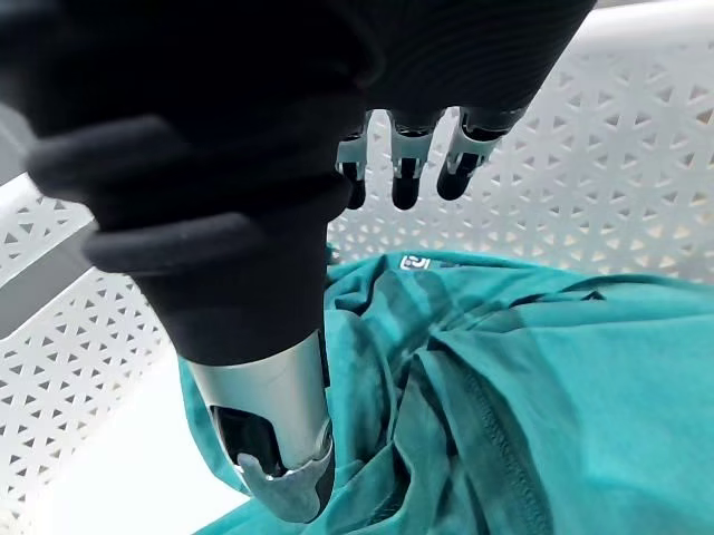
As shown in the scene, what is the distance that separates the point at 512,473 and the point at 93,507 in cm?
24.6

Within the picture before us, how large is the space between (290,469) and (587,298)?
0.188 m

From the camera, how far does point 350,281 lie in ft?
0.824

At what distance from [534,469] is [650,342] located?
80 mm

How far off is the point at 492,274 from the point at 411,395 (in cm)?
10.6

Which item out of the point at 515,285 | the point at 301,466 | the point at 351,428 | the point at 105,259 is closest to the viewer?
the point at 105,259

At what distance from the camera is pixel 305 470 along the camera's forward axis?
3.03 inches

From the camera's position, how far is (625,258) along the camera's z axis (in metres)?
0.200

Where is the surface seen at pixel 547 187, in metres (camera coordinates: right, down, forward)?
(0.119, -0.055, 0.201)

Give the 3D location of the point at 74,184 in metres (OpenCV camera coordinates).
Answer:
(-0.039, -0.014, 0.049)

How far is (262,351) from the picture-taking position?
0.205 feet

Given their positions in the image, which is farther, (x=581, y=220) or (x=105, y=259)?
(x=581, y=220)

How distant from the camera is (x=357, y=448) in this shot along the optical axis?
166mm

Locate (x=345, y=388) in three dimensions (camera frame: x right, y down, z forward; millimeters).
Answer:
(-1, 59, 182)

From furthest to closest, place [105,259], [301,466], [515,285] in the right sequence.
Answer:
1. [515,285]
2. [301,466]
3. [105,259]

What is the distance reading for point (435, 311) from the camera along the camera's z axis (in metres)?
0.217

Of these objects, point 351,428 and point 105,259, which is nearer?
point 105,259

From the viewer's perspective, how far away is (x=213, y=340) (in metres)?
0.060

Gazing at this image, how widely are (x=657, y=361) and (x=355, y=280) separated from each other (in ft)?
0.561

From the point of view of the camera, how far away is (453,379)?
16.5cm

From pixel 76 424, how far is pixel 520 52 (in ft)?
0.991

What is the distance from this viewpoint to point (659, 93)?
150 millimetres

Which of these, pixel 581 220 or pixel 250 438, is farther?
pixel 581 220
